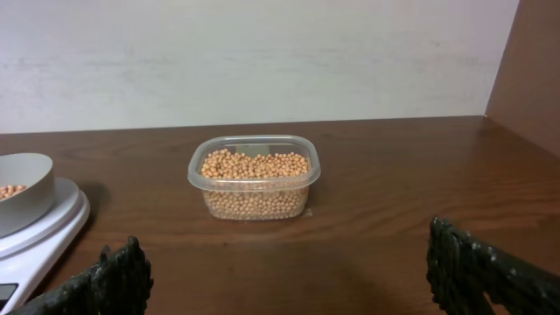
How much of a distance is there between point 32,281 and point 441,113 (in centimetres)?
75.0

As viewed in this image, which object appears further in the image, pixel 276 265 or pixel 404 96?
pixel 404 96

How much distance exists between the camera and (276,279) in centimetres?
29.2

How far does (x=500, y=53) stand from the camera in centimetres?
58.7

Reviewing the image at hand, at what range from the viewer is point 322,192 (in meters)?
0.42

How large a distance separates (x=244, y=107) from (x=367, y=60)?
0.27 metres

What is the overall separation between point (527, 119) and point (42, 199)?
79.9 centimetres

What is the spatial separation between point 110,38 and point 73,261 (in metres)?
0.42

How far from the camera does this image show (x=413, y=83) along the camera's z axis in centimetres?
60.9

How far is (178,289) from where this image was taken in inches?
11.15

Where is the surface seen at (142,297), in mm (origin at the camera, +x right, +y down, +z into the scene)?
(-47, 49, 97)

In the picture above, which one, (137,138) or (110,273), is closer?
(110,273)

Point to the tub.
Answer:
(255,178)

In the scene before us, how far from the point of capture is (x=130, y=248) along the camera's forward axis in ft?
0.31

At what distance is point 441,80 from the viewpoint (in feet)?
2.00

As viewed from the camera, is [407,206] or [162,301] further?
[407,206]

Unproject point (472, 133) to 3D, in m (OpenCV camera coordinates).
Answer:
(0.403, -0.046, 0.583)

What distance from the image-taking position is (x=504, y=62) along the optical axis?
1.937ft
